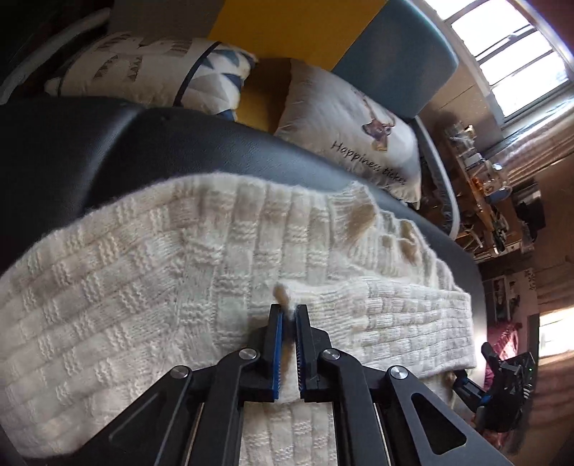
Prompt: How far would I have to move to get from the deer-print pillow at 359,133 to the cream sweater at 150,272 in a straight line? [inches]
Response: 21.4

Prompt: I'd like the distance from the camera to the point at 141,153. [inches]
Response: 5.0

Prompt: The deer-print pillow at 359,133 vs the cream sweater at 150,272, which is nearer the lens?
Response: cream sweater

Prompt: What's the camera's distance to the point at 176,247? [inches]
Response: 4.3

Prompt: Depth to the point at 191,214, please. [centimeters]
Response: 11.6

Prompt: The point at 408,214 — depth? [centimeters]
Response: 30.3

